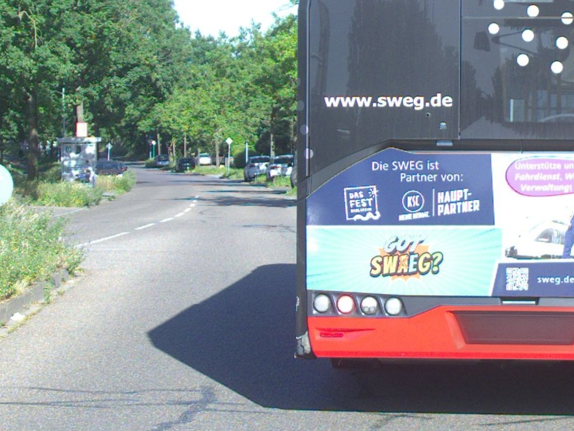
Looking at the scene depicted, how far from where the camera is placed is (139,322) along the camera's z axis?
18.0 m

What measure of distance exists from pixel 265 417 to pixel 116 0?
4636 cm

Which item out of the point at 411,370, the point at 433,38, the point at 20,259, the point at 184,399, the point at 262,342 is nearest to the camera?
the point at 433,38

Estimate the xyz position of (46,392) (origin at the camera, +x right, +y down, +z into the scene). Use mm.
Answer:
(-1570, 1146, 12645)

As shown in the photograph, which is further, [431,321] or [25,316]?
[25,316]

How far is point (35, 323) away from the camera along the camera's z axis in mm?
17362

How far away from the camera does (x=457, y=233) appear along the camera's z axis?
10576mm

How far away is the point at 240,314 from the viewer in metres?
18.9

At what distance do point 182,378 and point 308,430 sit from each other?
261 cm

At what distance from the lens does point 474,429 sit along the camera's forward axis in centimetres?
1107

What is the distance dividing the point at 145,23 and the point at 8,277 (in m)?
49.8

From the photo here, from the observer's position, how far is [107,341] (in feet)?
53.0

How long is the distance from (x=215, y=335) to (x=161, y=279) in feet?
24.3

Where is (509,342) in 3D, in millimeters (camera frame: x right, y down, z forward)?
(1226, 694, 10636)

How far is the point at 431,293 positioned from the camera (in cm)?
1060

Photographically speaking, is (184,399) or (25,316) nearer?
(184,399)

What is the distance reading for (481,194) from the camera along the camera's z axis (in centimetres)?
1053

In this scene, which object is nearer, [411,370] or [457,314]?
[457,314]

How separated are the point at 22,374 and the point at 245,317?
5.21 m

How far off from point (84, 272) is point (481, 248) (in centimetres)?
1375

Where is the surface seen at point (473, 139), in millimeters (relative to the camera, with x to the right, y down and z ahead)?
(1015, -410, 10533)

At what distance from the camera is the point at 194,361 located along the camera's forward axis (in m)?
14.7

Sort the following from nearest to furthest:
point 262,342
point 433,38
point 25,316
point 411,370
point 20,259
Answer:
point 433,38, point 411,370, point 262,342, point 25,316, point 20,259
